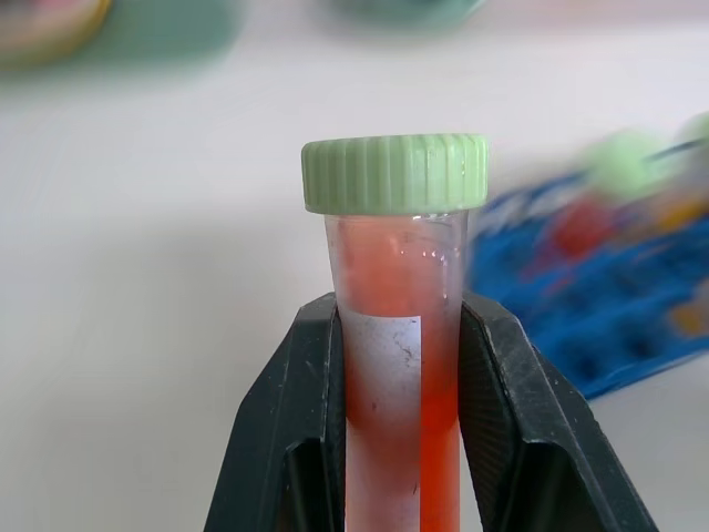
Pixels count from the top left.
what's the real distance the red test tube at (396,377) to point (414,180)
Close to 35 millimeters.

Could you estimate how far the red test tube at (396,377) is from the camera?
It's roughly 78 millimeters from the lens.

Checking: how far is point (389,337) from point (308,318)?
I get 16 millimeters.

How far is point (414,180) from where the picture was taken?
Point (414,180) sits about 68 millimeters away.

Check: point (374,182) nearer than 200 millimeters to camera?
Yes

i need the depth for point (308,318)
Looks like 82 millimeters.

